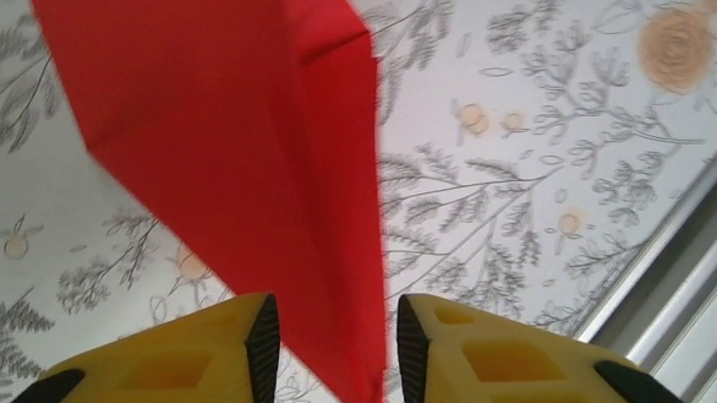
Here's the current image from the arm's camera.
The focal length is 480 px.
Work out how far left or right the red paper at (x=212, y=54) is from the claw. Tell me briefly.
Close to 46 millimeters to the left.
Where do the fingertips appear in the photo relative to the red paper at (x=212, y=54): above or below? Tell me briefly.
The fingertips appear below the red paper at (x=212, y=54) in the photo.
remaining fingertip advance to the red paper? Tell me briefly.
Around 105 millimeters to go.
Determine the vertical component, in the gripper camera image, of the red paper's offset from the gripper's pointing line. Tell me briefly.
Roughly 23 millimeters up.
